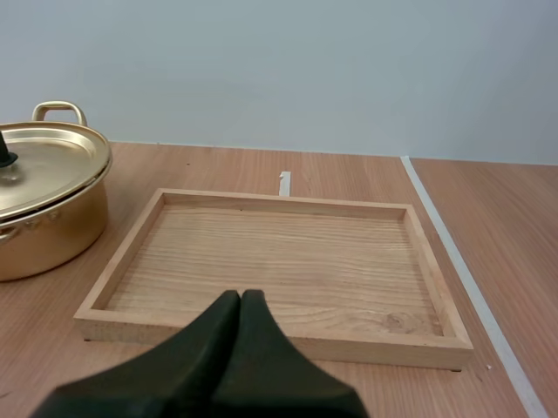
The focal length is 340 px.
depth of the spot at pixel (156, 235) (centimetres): 31.2
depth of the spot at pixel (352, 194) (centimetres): 39.1
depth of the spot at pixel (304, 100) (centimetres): 43.7
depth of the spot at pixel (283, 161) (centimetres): 45.1
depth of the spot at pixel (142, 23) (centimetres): 39.4
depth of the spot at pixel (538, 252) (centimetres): 32.2
